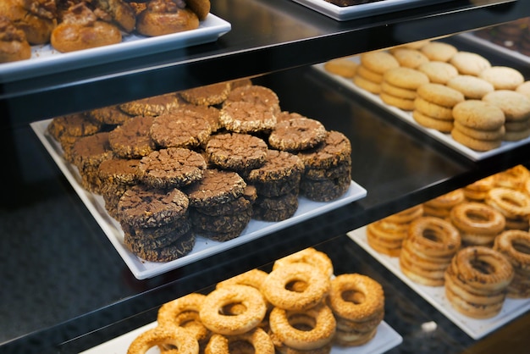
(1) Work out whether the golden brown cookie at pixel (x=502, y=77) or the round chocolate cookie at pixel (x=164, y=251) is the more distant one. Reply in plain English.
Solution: the golden brown cookie
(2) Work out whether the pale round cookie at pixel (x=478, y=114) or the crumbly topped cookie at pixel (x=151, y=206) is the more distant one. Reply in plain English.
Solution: the pale round cookie
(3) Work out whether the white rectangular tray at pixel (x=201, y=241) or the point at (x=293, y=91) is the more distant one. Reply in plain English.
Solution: the point at (x=293, y=91)
